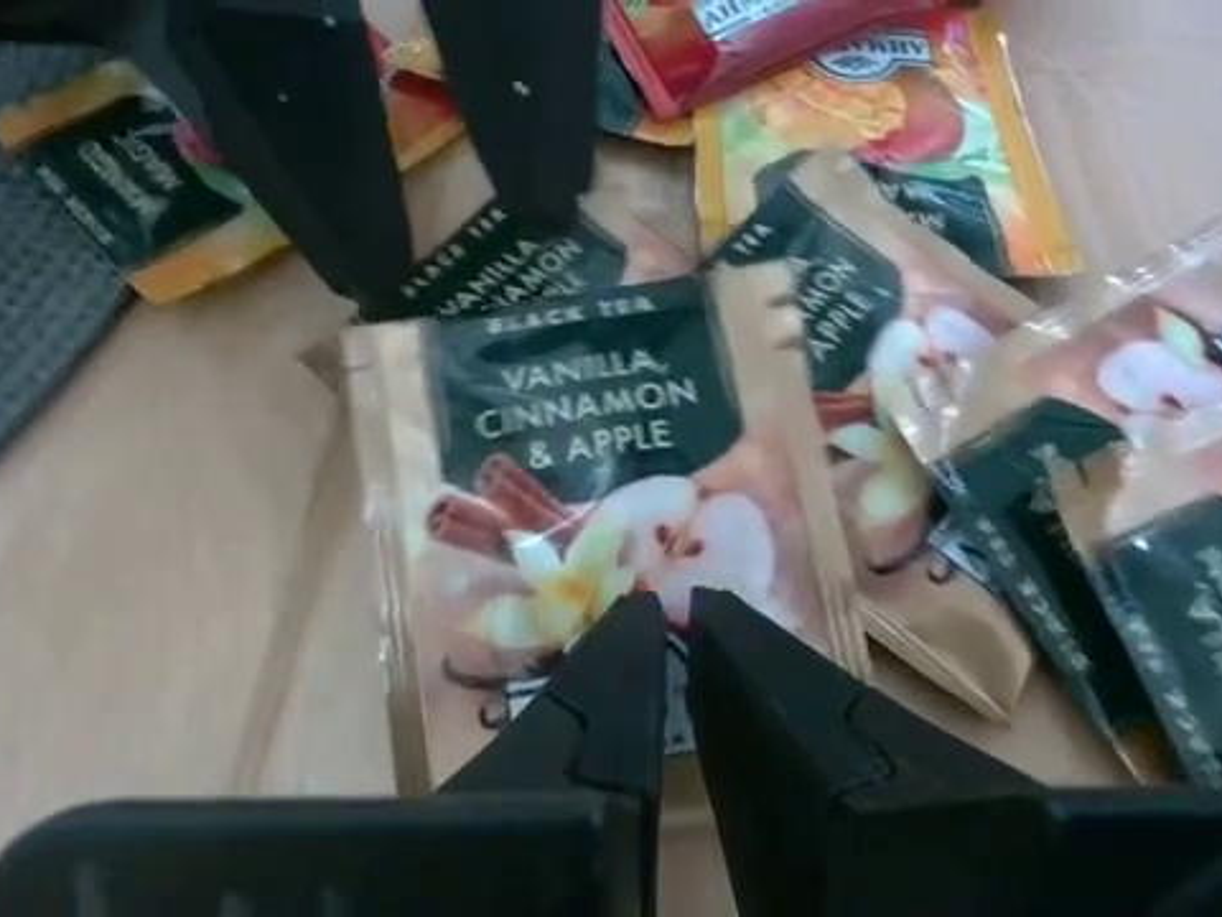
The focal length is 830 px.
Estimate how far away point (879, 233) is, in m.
0.139
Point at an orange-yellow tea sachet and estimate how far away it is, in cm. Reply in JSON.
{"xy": [902, 98], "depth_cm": 15.8}
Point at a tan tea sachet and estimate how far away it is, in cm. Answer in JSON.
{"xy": [591, 444], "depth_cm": 11.3}
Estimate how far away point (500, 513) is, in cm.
11.1
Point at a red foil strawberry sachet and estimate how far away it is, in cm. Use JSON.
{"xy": [698, 47], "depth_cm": 16.0}
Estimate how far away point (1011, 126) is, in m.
0.158
